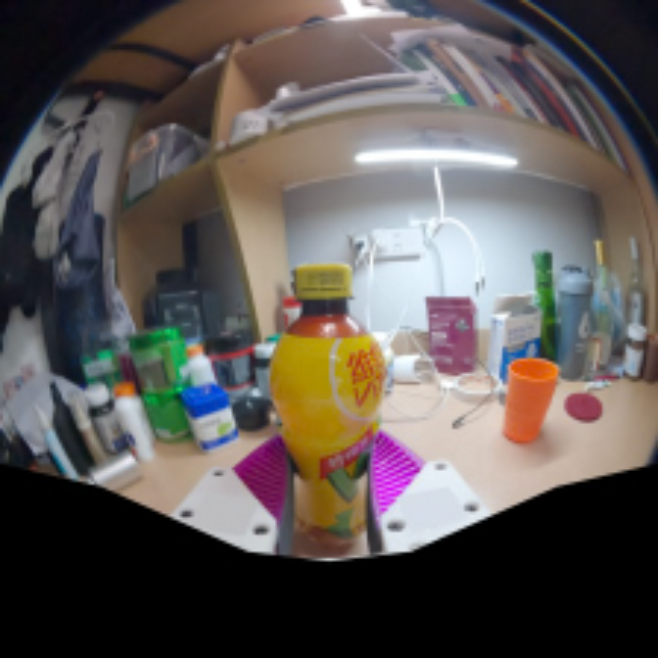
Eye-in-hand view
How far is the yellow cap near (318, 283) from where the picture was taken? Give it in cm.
From the viewpoint of this photo, the yellow cap near (318, 283) is 9.5 centimetres away.

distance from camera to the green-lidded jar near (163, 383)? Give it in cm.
The distance from the camera to the green-lidded jar near (163, 383) is 30.3 centimetres.

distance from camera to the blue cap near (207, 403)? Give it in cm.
The blue cap near (207, 403) sits 29.2 centimetres from the camera.

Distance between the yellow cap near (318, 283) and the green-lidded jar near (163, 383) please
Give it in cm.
A straight line from the yellow cap near (318, 283) to the green-lidded jar near (163, 383) would be 32.8 centimetres long.

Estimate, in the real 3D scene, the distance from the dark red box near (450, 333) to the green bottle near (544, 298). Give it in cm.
The segment joining the dark red box near (450, 333) and the green bottle near (544, 298) has a length of 23.9 centimetres.

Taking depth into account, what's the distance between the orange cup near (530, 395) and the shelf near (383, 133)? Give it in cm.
A straight line from the orange cup near (530, 395) to the shelf near (383, 133) would be 43.6 centimetres long.

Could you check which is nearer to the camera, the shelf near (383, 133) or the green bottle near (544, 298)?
Comparing the shelf near (383, 133) with the green bottle near (544, 298), the nearer to the camera is the shelf.

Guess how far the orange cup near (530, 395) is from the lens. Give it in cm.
From where the picture was taken, the orange cup near (530, 395) is about 21.9 centimetres away.

